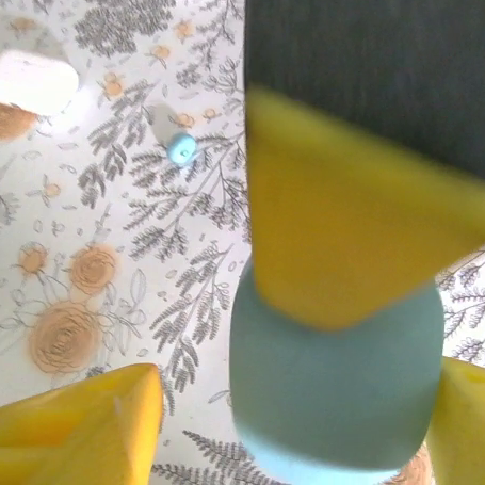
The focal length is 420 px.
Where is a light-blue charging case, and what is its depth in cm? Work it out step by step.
Pixel: (333, 407)
Edge pixels: (230, 369), (436, 391)
Size in the image = √((436 − 230)² + (391 − 369)²) = 207 px
Physical size ≈ 4.0 cm
Depth = focal length × physical size / size in the image = 420 × 4.0 / 207 = 8.1 cm
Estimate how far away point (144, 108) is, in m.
0.300
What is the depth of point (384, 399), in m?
0.078
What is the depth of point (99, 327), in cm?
23.9
